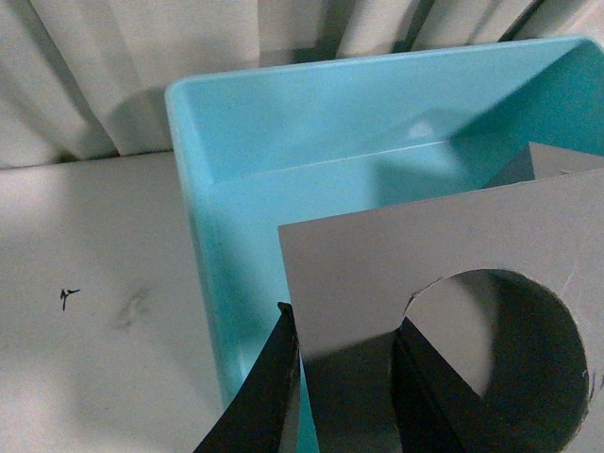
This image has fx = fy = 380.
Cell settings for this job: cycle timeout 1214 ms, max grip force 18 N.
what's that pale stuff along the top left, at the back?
Pleated, curtain-like fabric

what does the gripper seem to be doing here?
Moving a grey holed object into or out of a turquoise bin

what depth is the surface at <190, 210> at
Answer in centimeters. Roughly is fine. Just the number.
18

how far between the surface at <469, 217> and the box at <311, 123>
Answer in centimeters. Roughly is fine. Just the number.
20

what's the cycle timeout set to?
1214 ms

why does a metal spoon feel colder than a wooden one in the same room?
Metal conducts heat away from your hand faster than wood does.

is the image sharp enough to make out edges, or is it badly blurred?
Sharp enough, edges are clear

